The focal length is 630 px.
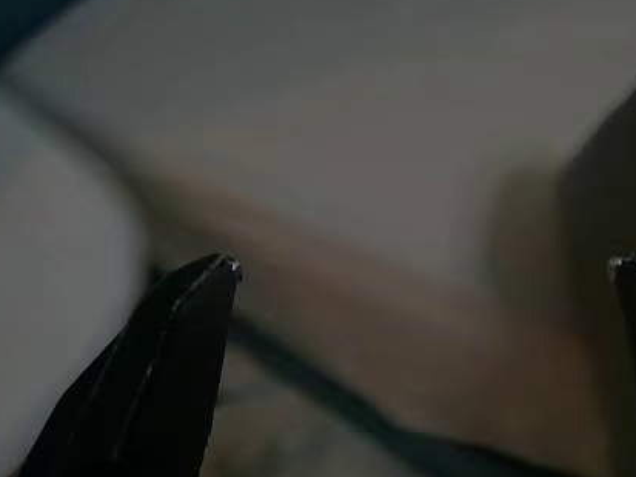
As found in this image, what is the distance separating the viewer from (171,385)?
0.084 metres

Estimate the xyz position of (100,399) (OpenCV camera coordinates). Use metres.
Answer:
(-0.025, 0.018, 0.076)

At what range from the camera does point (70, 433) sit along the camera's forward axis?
0.240ft

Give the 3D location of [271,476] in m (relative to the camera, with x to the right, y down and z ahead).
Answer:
(-0.054, 0.285, 0.779)

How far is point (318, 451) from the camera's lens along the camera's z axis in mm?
743

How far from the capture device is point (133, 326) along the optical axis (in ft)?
0.282

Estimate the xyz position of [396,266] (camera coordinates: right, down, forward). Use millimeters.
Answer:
(59, 20, 467)

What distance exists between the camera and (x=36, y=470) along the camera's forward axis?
2.78 inches

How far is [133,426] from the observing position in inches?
2.91

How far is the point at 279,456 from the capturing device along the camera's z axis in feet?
2.508

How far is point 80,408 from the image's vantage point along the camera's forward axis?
0.076m

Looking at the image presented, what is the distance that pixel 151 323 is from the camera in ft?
0.282
